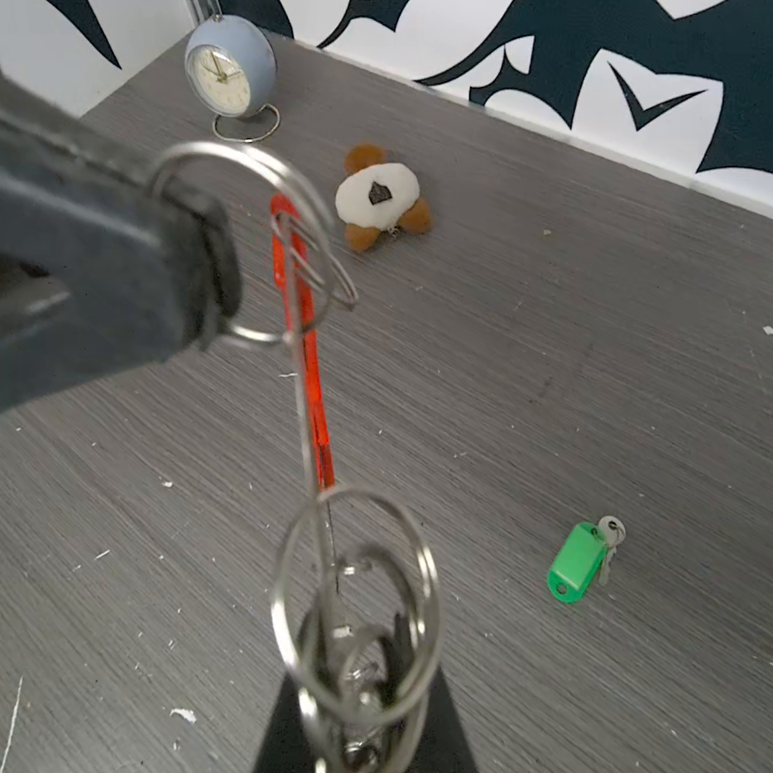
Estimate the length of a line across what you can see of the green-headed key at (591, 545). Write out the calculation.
Actual size ≈ 6.0 cm
Endpoints: (558, 600), (610, 515)
Size in pixels = √((610 − 558)² + (600 − 515)²) = 100 px
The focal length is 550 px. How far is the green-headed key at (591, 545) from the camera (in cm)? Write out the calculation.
Depth = focal length × actual size ÷ size in pixels = 550 × 6.0 ÷ 100 = 33.0 cm
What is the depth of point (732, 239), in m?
0.460
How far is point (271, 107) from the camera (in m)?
0.617
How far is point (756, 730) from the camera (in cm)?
29.1
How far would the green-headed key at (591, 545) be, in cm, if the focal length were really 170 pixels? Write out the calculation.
Depth = focal length × actual size ÷ size in pixels = 170 × 6.0 ÷ 100 = 10.2 cm
